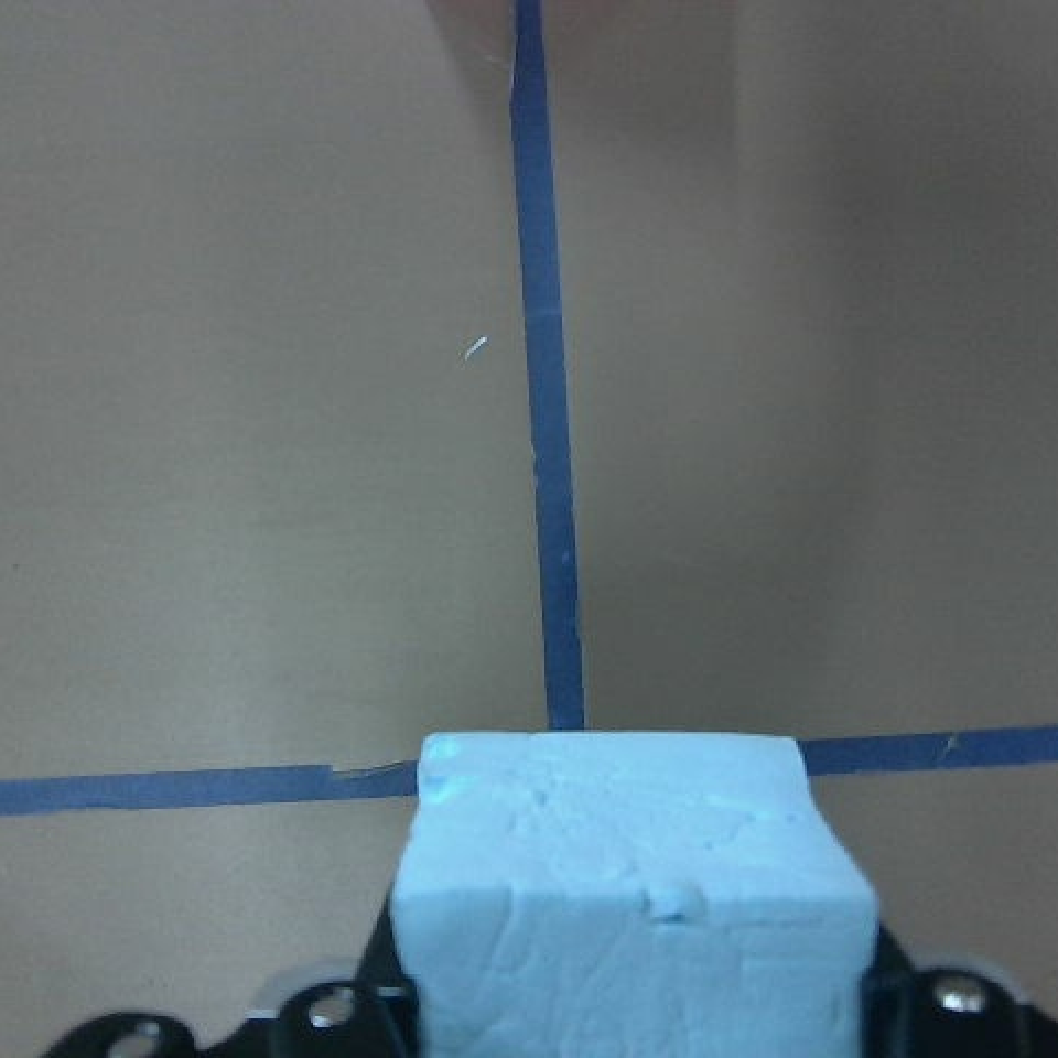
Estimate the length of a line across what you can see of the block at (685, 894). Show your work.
Real size ≈ 5.9 cm
Opposite edges: (393, 894), (873, 894)
Apparent size = 873 − 393 = 480 px
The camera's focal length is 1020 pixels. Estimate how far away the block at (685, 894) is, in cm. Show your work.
Distance = focal length × real size / apparent size = 1020 × 5.9 / 480 = 12.5 cm
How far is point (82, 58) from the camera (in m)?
0.26
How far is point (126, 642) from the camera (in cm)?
27.4
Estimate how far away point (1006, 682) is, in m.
0.27
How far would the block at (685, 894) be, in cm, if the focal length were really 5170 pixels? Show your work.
Distance = focal length × real size / apparent size = 5170 × 5.9 / 480 = 63.5 cm
